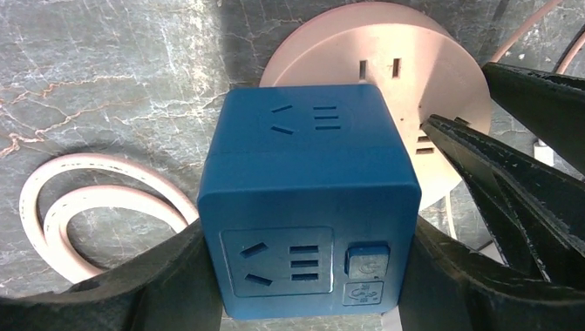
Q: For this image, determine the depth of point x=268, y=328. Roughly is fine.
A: 29 centimeters
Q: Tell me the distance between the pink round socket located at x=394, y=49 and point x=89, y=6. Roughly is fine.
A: 12 centimeters
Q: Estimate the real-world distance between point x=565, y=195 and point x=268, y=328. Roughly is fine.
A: 25 centimeters
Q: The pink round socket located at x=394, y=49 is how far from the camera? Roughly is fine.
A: 13 centimeters
